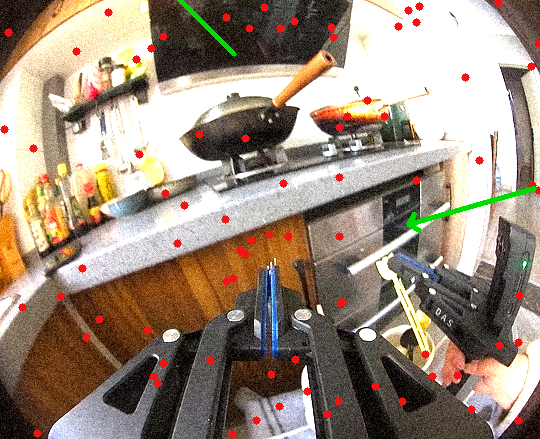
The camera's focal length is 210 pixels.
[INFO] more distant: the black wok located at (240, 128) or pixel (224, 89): pixel (224, 89)
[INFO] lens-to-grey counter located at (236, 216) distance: 0.278 m
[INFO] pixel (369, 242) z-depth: 0.431 m
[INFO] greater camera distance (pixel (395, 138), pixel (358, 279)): pixel (395, 138)
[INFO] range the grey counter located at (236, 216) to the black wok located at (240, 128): 0.252 m
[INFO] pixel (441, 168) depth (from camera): 0.528 m
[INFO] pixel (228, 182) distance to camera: 0.485 m
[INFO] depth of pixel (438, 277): 0.161 m
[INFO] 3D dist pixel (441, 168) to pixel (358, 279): 0.516 m
